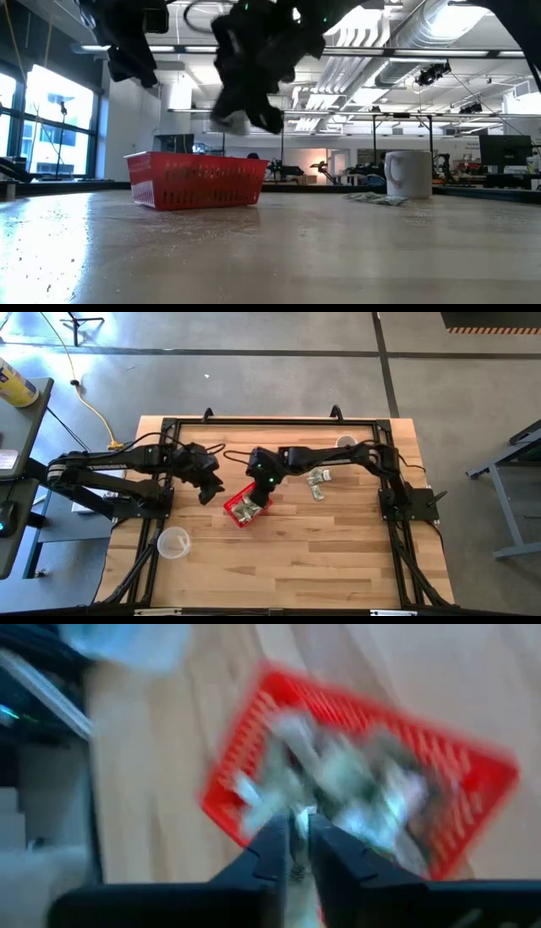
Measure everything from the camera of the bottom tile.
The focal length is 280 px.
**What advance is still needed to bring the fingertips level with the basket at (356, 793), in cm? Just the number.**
5.4

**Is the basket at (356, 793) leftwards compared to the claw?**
no

